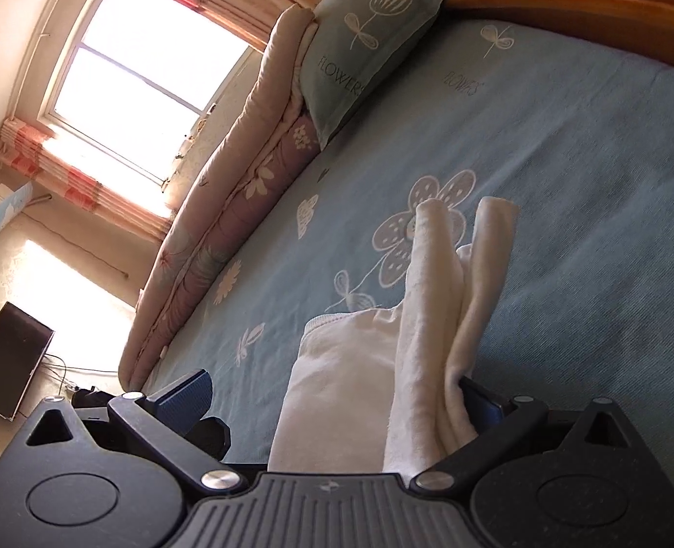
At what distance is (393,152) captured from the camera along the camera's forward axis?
1.775 ft

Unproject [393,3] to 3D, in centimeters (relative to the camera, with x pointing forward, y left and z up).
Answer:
(58.8, -11.7, 55.5)

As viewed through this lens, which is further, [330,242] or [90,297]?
[90,297]

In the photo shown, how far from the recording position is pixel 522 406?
0.271 ft

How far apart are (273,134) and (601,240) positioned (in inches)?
34.56

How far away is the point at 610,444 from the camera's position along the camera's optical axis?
63 mm

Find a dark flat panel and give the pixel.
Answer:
(4, 360)

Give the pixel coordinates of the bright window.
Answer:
(146, 77)

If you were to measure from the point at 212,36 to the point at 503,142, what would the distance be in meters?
2.448

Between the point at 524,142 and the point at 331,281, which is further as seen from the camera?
the point at 331,281

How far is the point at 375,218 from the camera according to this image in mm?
490

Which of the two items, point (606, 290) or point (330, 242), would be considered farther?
point (330, 242)

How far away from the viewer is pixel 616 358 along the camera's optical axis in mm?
158

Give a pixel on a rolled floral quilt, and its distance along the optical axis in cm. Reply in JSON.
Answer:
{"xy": [243, 199], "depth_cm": 100.6}

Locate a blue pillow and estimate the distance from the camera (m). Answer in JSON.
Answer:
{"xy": [366, 62], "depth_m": 0.653}

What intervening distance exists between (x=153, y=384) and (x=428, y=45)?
1412 millimetres

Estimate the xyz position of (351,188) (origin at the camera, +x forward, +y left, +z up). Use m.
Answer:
(0.601, -0.025, 0.143)

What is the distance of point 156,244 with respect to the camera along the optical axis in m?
2.700

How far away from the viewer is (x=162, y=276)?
1.175 m

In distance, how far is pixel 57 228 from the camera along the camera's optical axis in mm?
2361

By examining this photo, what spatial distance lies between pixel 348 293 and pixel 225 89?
2.306 m
